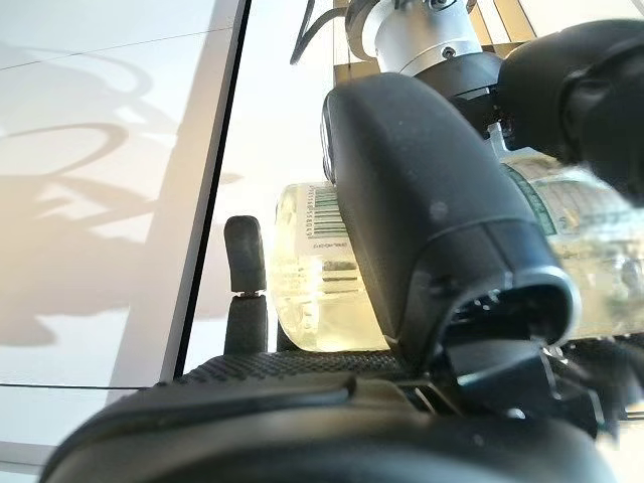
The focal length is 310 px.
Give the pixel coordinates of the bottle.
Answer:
(307, 286)

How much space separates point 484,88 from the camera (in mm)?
144

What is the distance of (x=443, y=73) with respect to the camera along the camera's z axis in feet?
0.496

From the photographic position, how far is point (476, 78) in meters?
0.146

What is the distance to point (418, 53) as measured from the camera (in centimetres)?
15.8
